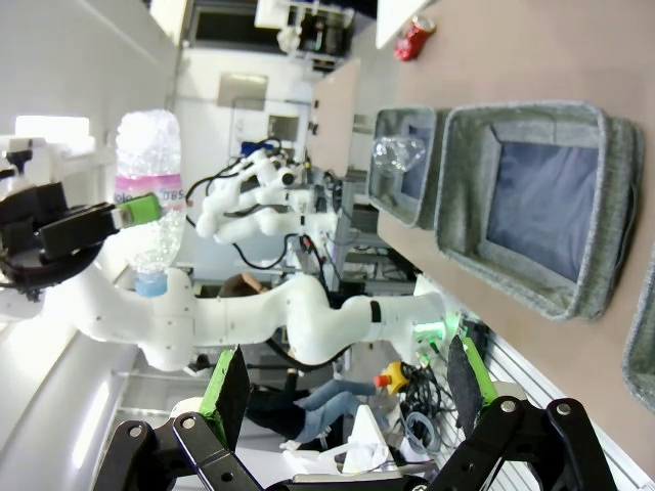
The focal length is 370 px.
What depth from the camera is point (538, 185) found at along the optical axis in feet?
1.430

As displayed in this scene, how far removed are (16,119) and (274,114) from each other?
4.290 metres

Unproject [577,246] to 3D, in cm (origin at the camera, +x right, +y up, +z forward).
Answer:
(29.5, 1.0, 36.9)

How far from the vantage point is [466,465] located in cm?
7.4

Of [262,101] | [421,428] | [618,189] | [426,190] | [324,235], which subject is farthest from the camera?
[262,101]

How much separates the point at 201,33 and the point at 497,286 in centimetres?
649.8

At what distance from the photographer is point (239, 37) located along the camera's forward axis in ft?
17.466

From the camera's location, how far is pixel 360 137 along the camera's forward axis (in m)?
1.885

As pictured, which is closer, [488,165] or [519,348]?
[519,348]

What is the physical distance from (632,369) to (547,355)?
0.188m

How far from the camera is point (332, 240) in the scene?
1.927 metres

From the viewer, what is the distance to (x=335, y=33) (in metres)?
4.546

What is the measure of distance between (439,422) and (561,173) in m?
0.726

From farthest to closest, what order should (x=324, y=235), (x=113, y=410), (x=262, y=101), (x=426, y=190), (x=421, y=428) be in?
(x=262, y=101) → (x=113, y=410) → (x=324, y=235) → (x=421, y=428) → (x=426, y=190)

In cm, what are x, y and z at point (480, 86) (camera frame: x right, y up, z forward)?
(26.8, 29.0, 56.4)

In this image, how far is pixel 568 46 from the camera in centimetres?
35.7

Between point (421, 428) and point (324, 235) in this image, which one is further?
point (324, 235)

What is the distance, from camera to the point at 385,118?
82.9 cm

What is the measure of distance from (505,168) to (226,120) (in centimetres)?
553.7

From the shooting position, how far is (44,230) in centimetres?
24.0

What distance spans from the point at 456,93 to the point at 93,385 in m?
3.338

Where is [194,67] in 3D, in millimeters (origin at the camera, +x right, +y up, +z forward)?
(-2085, 3003, 5247)

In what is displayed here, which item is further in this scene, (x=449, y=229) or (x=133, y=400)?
(x=133, y=400)
